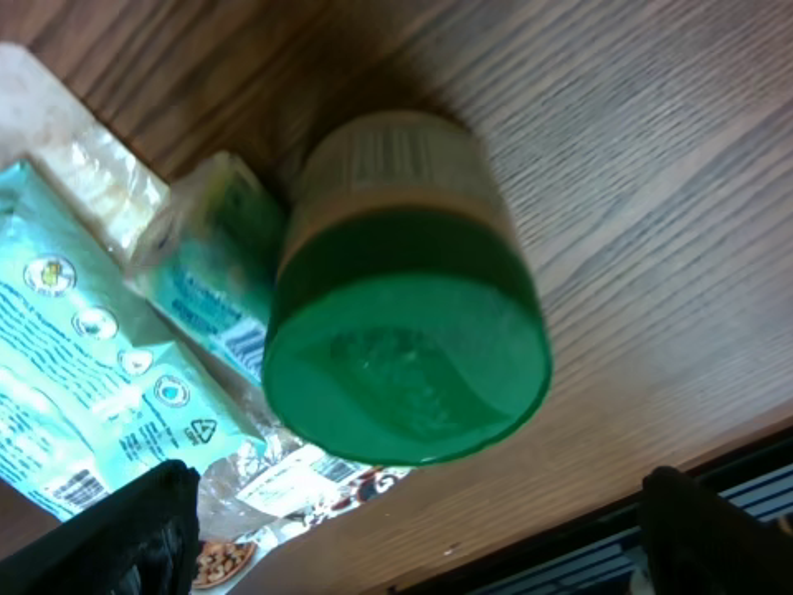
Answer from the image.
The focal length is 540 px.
With the camera looking straight north, which compass direction, east or west, leads from the green lid at column 408, row 366 toward the small teal pack at column 56, row 380?
west
If a robot asked for the leftmost of the small teal pack at column 56, row 380 and the green lid at column 408, row 366 picked the small teal pack at column 56, row 380, did it make a mistake?
no
If a torch held at the camera lights two identical objects, which ends up lit more weakly, the green lid at column 408, row 366 or the small teal pack at column 56, row 380?
the small teal pack
